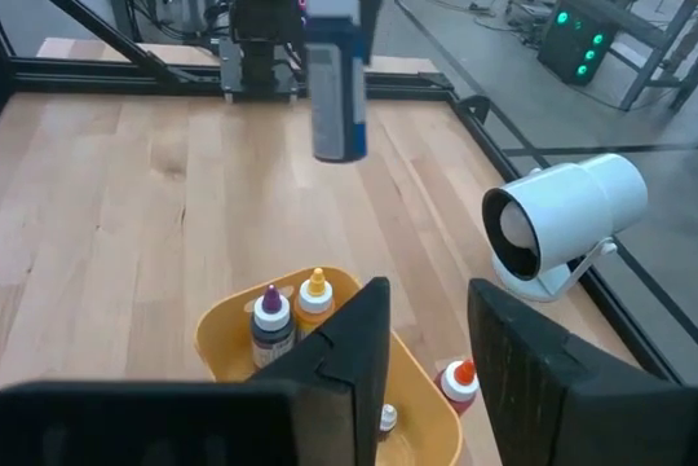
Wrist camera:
<question>Looking at the wrist camera feed, what's the up/down separation between the bottle at (272,325) and the gripper's pointing line in cm?</question>
<answer>down by 12.5 centimetres</answer>
<question>Looking at the wrist camera feed, what's the up/down separation between the yellow tray at (424,440) and the gripper's pointing line in cm?</question>
<answer>down by 22.5 centimetres</answer>
<question>How far do I need to slide sideways to line up with the bottle at (272,325) in cm?</question>
<answer>left by 10.4 centimetres</answer>
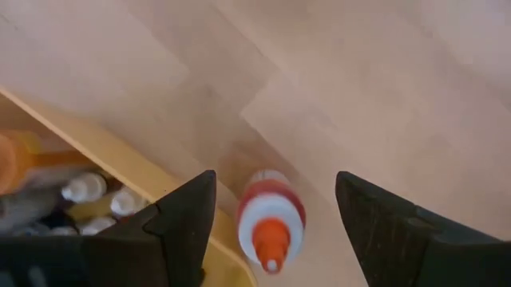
<question>Looking at the wrist camera feed, what's the up/down separation between the bottle at (270,210) and the gripper's pointing line in cm?</question>
<answer>down by 1.1 centimetres</answer>
<question>How far do I need to slide sideways to line up with the bottle at (270,210) in cm?</question>
<answer>left by 0.4 centimetres</answer>
